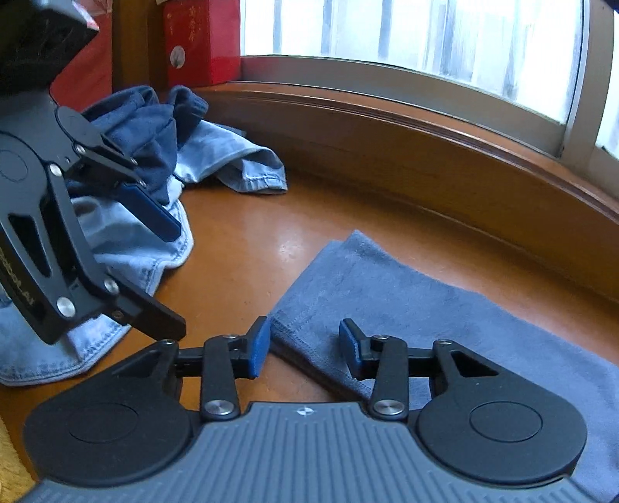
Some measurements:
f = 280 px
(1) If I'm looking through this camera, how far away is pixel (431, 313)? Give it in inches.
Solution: I'd say 7.0 in.
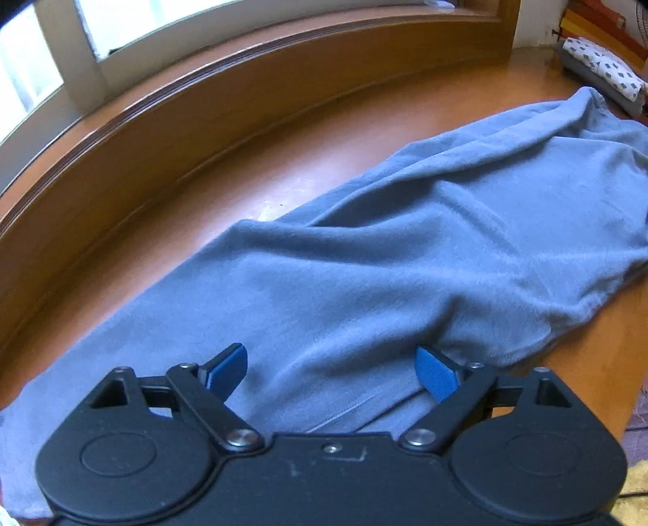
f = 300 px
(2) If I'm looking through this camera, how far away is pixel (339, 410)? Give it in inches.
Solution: I'd say 5.0 in.
